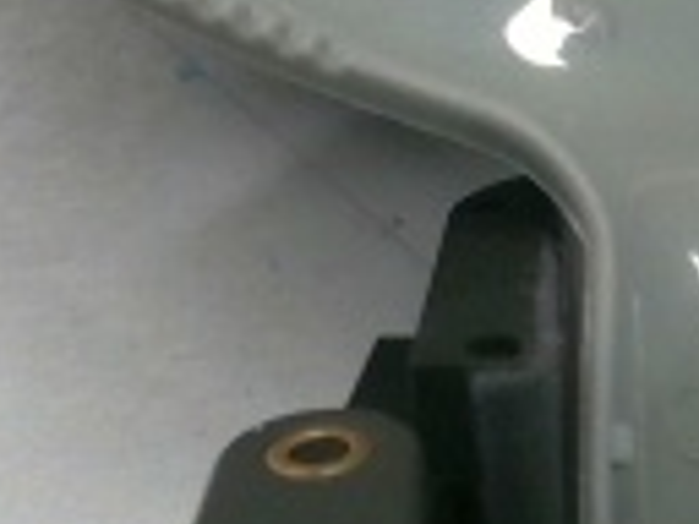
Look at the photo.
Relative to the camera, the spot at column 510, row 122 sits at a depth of 10.0 centimetres.
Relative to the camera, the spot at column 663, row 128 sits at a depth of 11.9 centimetres.
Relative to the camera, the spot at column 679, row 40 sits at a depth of 13.4 centimetres.
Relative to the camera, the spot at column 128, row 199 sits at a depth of 14.3 centimetres.
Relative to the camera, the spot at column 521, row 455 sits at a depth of 8.1 centimetres.
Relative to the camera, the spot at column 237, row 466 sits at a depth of 8.1 centimetres.
